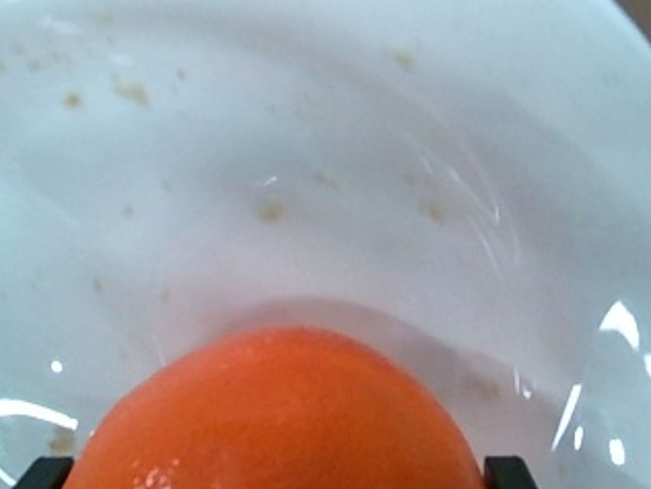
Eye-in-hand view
Which object lies further away from the lens, the surface at [202, 46] or the surface at [192, 419]? Answer in a sentence.
=> I'd go with the surface at [202, 46].
Camera-to-surface at [287, 21] range? Answer in a sentence.
=> The depth is 15.5 cm.
camera to the surface at [581, 483] distance pls
Tell me briefly.
=> Approximately 18.2 cm.
Using depth, how far is the surface at [217, 54] from the surface at [287, 21]? Tell me briefly.
=> Close to 1.6 cm.
Distance of the surface at [563, 409] from the lens? Tell me briefly.
=> Around 18.1 cm.
Compute the depth of the surface at [217, 54] in camera coordinates. Tell me briefly.
=> Roughly 15.8 cm from the viewpoint.
What is the distance between the surface at [192, 419] and the surface at [202, 46], measured point to point? Tell me briefly.
=> Around 7.3 cm, point to point.
How far does the camera sit from the surface at [134, 114]? Tell me briefly.
=> About 16.3 cm.
